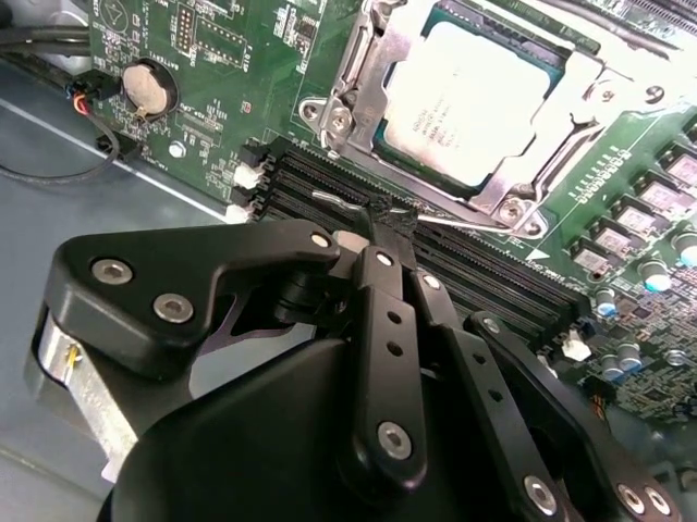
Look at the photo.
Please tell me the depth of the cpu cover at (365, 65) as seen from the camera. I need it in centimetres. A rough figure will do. 14 cm.
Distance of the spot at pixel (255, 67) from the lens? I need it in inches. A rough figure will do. 6 in.
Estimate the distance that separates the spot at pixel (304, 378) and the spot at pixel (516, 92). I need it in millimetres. 106 mm.
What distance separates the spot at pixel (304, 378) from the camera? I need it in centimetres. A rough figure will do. 8 cm.
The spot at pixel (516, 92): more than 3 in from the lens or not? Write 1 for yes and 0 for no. 1
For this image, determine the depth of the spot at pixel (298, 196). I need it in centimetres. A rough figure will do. 18 cm.
